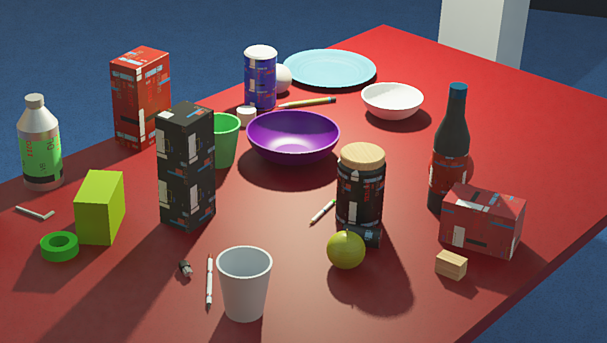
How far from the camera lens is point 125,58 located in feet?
5.755

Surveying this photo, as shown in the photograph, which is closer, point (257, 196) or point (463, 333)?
point (463, 333)

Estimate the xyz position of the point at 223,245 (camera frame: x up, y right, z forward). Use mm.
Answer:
(-119, -128, 1538)

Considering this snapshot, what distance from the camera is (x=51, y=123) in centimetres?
162.4

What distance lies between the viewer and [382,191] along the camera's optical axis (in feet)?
5.123

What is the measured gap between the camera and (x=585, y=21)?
4.302 m

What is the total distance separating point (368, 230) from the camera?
1530 mm

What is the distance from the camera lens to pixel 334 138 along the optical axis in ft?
5.904

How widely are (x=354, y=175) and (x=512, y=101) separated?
2.111ft

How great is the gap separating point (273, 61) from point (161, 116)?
47.0 centimetres

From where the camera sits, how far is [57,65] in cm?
371.9

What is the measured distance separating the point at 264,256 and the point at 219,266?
0.237 feet

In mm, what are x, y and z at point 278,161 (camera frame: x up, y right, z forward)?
(19, -46, 1729)

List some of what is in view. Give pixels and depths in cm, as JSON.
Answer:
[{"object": "pen", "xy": [322, 211], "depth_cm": 162.2}, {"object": "hex key", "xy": [35, 214], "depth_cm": 159.1}]

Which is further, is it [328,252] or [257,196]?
[257,196]

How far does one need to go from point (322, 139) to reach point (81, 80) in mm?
2001

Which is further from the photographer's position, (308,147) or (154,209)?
(308,147)

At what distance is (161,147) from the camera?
4.964 feet
